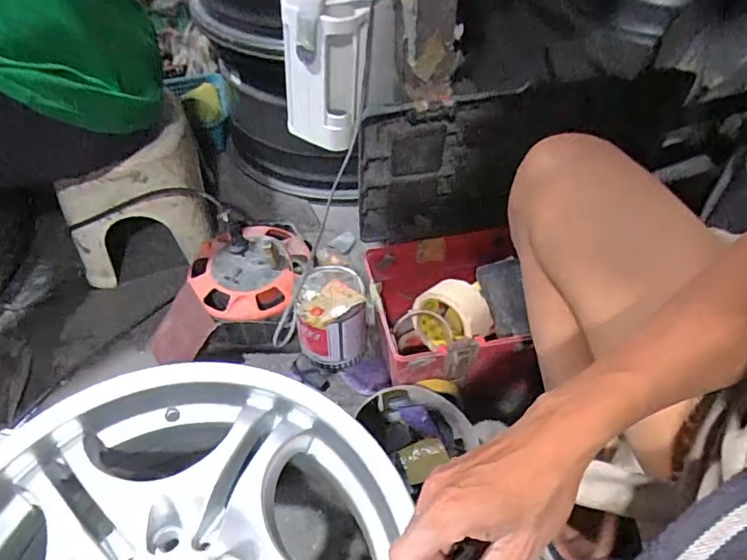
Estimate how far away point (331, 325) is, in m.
0.72
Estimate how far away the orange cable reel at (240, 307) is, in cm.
82.7
